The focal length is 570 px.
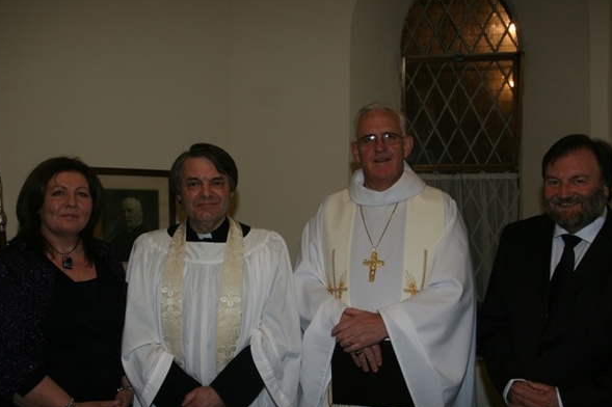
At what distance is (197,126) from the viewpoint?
4444 millimetres

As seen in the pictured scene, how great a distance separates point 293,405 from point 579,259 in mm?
1449

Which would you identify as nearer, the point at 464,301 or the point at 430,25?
the point at 464,301

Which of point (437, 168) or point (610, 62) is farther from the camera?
point (437, 168)

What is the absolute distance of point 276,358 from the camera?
2.56 metres

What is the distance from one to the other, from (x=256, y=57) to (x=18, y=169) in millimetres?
1958

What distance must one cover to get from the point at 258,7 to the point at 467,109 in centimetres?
197

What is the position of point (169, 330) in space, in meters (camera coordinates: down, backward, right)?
(0.57, -2.60, -0.61)

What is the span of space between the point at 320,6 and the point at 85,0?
5.65 ft

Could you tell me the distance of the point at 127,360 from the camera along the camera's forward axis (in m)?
2.55

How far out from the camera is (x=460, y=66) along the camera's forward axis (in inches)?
197

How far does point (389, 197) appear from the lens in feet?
9.82

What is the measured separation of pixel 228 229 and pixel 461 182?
9.12ft

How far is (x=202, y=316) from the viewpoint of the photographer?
260 cm

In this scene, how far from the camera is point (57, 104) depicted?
12.5ft

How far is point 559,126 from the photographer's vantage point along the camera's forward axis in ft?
14.8

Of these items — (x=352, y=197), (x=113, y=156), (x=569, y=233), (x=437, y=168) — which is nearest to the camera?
(x=569, y=233)

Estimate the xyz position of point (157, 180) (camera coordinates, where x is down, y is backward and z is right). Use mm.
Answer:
(-169, -4179, -1075)

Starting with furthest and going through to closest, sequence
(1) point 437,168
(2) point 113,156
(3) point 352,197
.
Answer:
(1) point 437,168, (2) point 113,156, (3) point 352,197

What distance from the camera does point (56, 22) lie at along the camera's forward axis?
3802mm

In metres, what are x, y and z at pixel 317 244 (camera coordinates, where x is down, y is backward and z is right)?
(0.22, -3.08, 0.06)

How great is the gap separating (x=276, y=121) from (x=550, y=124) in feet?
7.22

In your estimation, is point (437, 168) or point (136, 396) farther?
point (437, 168)
